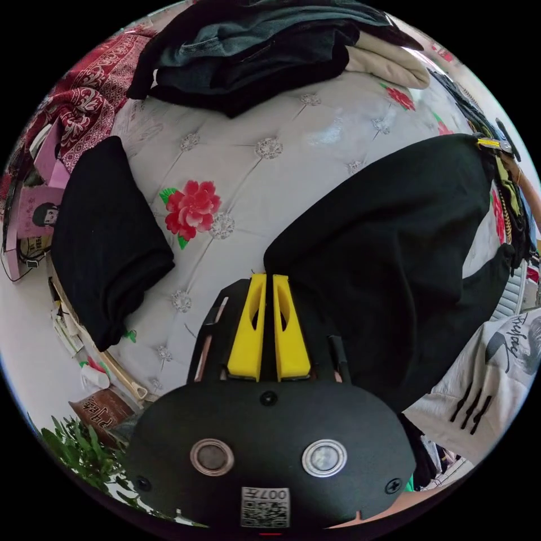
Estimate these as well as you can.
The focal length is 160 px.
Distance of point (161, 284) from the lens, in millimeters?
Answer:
170 millimeters.
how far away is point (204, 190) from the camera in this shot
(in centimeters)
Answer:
15.2 centimeters.
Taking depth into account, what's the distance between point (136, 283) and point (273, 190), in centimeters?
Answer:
16.1 centimeters.
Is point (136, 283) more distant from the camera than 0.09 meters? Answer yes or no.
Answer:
Yes.
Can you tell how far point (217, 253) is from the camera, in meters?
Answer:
0.162 meters.
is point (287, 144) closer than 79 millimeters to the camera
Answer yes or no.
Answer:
No.
